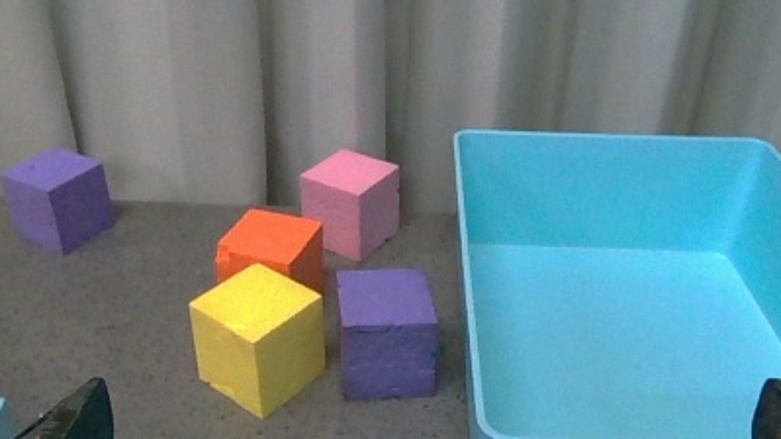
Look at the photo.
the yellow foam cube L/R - Left
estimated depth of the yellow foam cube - 45 cm
